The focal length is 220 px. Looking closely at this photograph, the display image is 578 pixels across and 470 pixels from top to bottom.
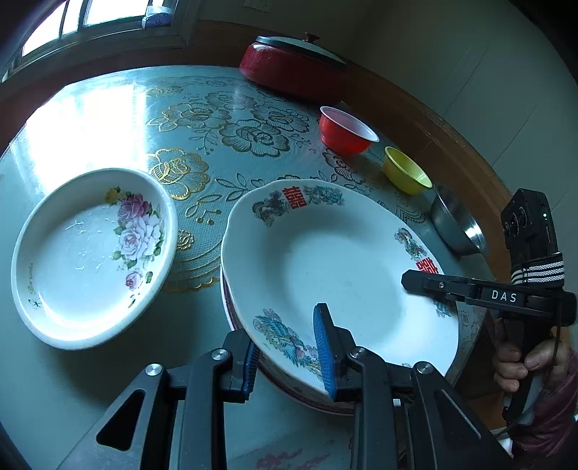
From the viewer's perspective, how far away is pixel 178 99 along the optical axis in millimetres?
302

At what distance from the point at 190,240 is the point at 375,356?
6.16 inches

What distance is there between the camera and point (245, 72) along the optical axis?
44.6 centimetres

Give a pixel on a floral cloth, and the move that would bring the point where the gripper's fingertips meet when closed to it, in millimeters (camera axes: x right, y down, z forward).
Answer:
[216,119], offset (-112, -243, 161)

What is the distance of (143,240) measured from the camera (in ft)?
0.468

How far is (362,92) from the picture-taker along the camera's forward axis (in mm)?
1165

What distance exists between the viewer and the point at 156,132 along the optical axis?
0.759 feet

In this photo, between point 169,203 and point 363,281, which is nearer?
point 169,203

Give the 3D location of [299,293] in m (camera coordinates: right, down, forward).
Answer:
(0.008, 0.029, 0.158)

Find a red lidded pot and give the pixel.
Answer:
(292, 65)

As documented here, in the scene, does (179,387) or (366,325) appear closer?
(179,387)

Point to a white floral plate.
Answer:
(94, 253)

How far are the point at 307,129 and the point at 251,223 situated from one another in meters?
0.312

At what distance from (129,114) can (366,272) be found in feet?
1.337

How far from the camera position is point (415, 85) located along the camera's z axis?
0.869m

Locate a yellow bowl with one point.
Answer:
(406, 169)

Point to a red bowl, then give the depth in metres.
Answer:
[346, 131], 0.301 metres

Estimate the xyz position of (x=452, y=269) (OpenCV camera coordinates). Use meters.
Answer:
(0.278, 0.029, 0.300)

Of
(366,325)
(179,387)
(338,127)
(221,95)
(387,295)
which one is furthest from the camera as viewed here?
(221,95)

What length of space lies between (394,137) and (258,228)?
4.446ft

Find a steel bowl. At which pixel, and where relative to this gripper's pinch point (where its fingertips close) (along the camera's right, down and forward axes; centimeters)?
(457, 224), offset (27.1, -7.9, 14.7)

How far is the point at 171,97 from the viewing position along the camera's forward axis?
30.2 cm

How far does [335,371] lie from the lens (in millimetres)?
72
